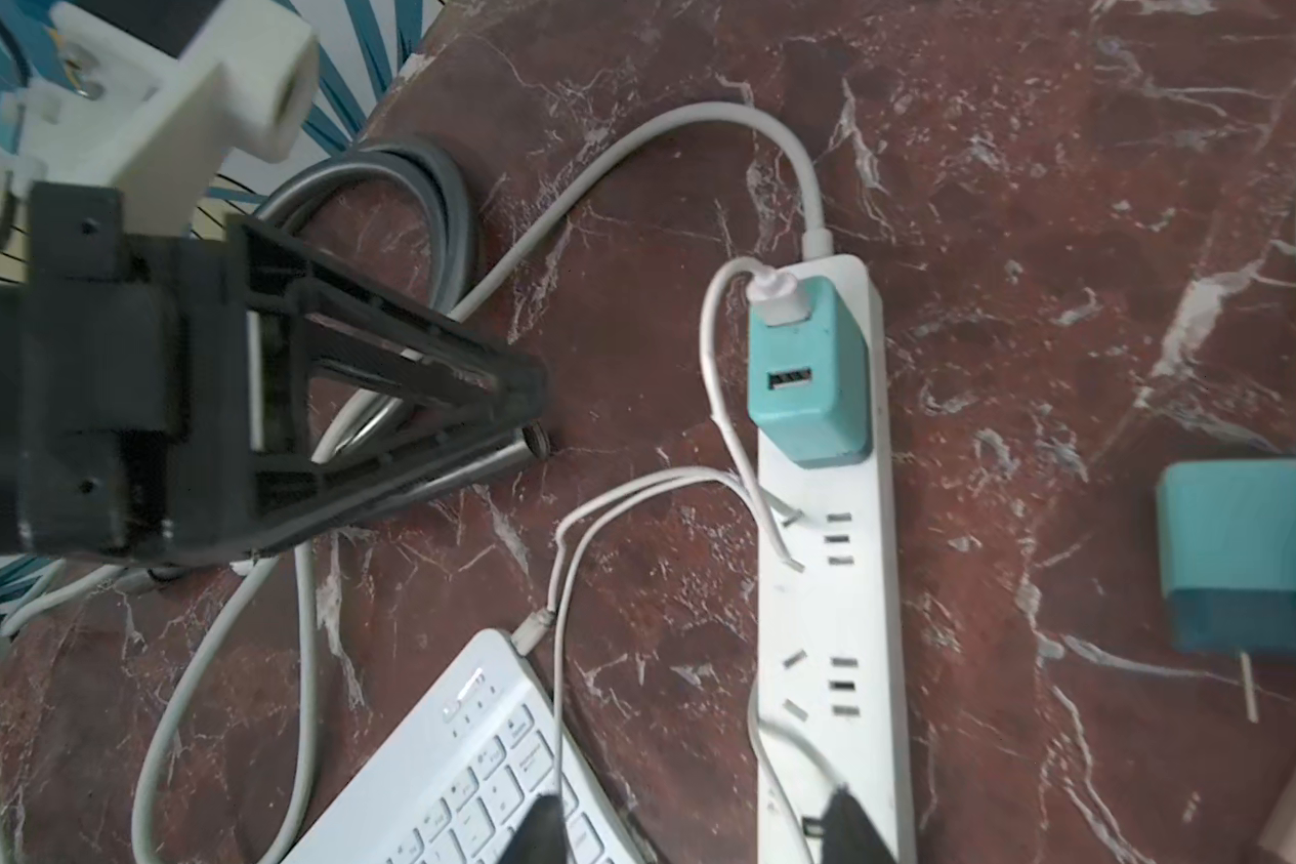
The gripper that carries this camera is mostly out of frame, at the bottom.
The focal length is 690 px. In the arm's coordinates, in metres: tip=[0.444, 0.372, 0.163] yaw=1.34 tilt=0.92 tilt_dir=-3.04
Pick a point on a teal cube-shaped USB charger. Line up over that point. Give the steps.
Teal cube-shaped USB charger: pixel (1234, 510)
Where the gripper would land: (870, 782)
Error right in the image ≈ 0.103 m
Error up in the image ≈ 0.062 m
Image right, in the arm's axes = (cos(yaw), sin(yaw)) = (cos(1.34), sin(1.34)) = (0.229, 0.973)
Image up, in the arm's axes = (-sin(yaw), cos(yaw)) = (-0.973, 0.229)
Move = error right × image right + error up × image up = 0.103 × (0.229, 0.973) + 0.062 × (-0.973, 0.229) = (-0.037, 0.114) m
New position = tip + move = (0.444, 0.372) + (-0.037, 0.114) = (0.407, 0.486) m
Distance to move = √((-0.037)² + 0.114²) = 0.120 m
Lined up before the move (within 0.02 m)? 0.120 ≥ 0.02, so no
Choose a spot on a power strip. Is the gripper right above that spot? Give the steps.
Power strip: pixel (831, 634)
Where the gripper would land: (870, 782)
Error right in the image ≈ -0.003 m
Error up in the image ≈ 0.039 m
Image right, in the arm's axes = (cos(yaw), sin(yaw)) = (cos(1.34), sin(1.34)) = (0.229, 0.973)
Image up, in the arm's axes = (-sin(yaw), cos(yaw)) = (-0.973, 0.229)
Move = error right × image right + error up × image up = -0.003 × (0.229, 0.973) + 0.039 × (-0.973, 0.229) = (-0.039, 0.006) m
New position = tip + move = (0.444, 0.372) + (-0.039, 0.006) = (0.405, 0.378) m
Distance to move = √((-0.039)² + 0.006²) = 0.039 m
Lined up (within 0.02 m)? 0.039 ≥ 0.02, so no
